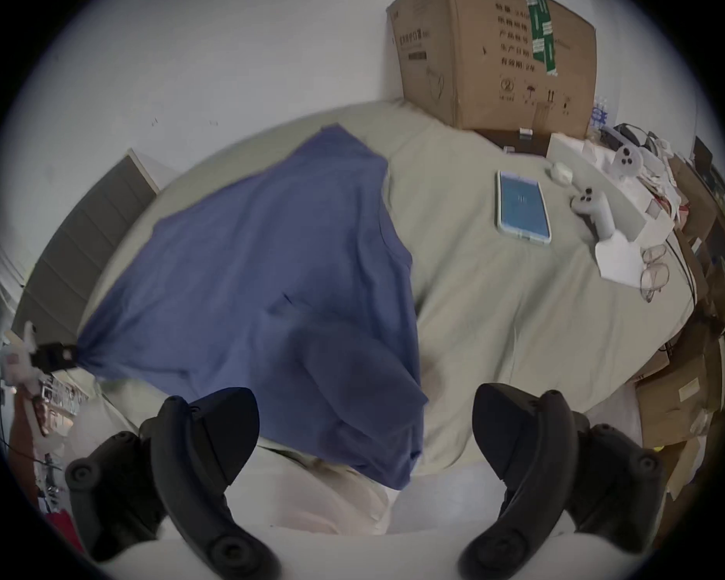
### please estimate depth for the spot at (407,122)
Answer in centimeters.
48.5 centimetres, roughly.

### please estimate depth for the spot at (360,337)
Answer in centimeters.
18.6 centimetres, roughly.

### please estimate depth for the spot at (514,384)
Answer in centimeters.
13.7 centimetres, roughly.

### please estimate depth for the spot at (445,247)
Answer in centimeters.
22.5 centimetres, roughly.

